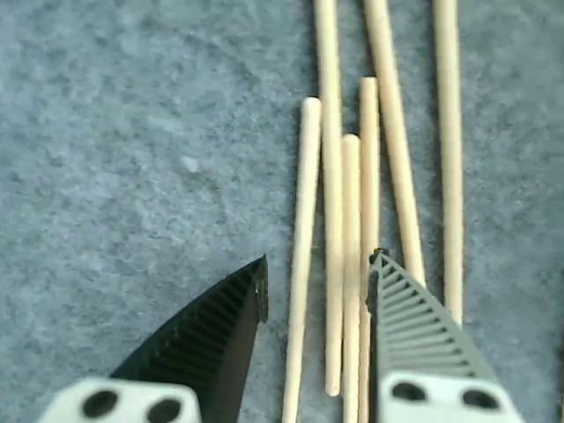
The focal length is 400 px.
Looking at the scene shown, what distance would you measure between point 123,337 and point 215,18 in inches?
4.31

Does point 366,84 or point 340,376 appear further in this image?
point 340,376

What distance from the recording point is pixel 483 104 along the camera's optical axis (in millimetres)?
121

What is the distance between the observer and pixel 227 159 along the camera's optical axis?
12.3 cm

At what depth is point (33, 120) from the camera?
0.117 metres

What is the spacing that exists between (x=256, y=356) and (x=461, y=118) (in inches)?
4.18

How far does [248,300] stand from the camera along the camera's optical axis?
0.110m

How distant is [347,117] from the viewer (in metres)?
0.121

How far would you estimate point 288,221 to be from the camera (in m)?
0.130

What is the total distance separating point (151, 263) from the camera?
0.436 ft

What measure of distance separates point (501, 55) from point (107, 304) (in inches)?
5.81

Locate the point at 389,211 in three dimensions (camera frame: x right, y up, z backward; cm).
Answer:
(3.6, 0.0, -13.1)

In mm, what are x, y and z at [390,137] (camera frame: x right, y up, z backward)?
(33, 23, -120)

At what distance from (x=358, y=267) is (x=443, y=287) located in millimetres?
32

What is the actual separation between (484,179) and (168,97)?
0.101 metres

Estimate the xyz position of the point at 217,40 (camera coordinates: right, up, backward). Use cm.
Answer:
(-1.8, 4.8, -11.3)

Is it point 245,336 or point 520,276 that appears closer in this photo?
point 245,336

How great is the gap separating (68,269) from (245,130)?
75mm

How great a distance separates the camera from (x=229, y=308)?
0.107 metres

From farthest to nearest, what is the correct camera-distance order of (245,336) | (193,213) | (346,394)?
(346,394)
(193,213)
(245,336)

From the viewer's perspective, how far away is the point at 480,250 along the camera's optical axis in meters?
0.136

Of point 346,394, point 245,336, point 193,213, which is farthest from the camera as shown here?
point 346,394

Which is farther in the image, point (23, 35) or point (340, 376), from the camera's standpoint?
point (340, 376)
